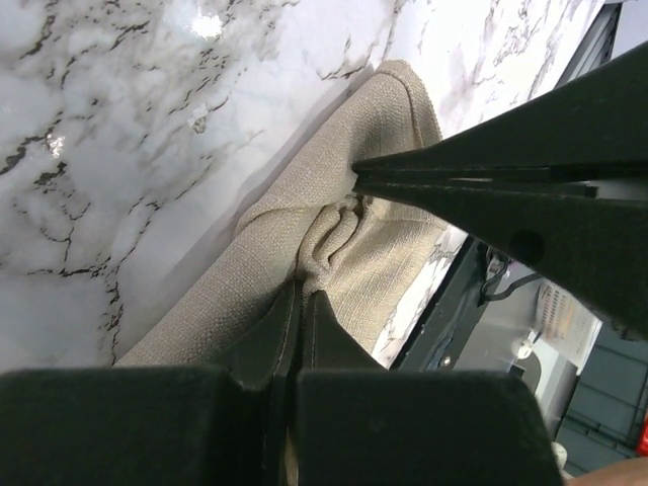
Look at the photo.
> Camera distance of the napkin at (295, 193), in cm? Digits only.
12.6
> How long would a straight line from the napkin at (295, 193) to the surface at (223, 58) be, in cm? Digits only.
4.3
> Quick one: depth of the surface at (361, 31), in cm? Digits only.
14.4
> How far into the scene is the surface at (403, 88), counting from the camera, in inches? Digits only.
5.7
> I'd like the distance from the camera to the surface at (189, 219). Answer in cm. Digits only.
11.1
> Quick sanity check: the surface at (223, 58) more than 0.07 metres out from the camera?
yes
